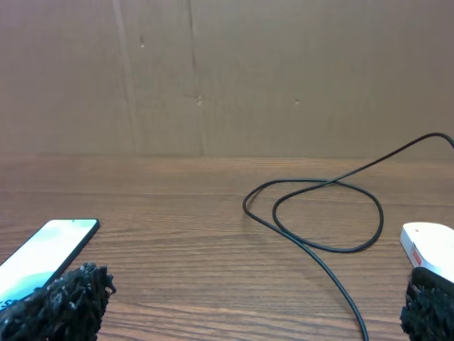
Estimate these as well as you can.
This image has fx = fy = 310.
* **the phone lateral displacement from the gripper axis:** 25.8cm to the left
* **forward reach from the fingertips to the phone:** 20.2cm
